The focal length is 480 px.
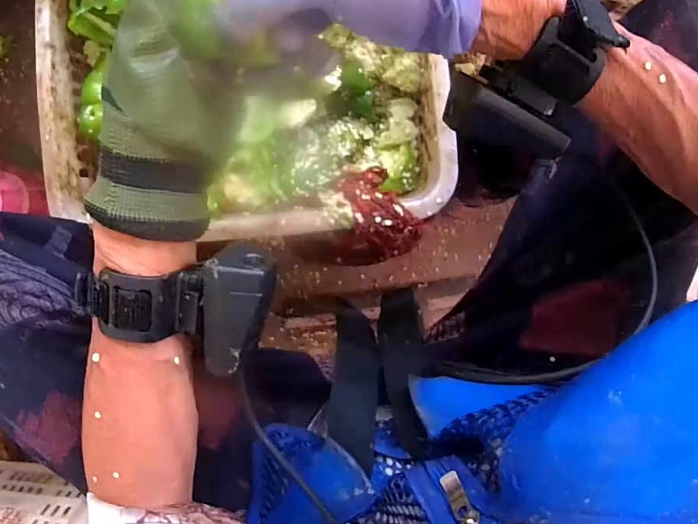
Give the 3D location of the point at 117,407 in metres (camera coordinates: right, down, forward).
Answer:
(-0.117, 0.082, 0.222)

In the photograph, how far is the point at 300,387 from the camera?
0.349 metres

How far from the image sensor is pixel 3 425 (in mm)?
237

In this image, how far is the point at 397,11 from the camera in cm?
17.4

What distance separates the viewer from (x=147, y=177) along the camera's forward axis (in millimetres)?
201

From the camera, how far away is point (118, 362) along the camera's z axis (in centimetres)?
22.0

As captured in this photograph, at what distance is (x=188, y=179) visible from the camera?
21.5 centimetres

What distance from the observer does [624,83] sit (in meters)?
0.187

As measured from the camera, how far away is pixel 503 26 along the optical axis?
181 millimetres

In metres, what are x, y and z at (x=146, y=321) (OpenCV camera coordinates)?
(-0.097, 0.031, 0.216)

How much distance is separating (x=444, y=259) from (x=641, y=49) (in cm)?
52.1

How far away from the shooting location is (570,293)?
1.051 feet

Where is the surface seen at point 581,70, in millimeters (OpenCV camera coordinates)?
(112, -81, 188)
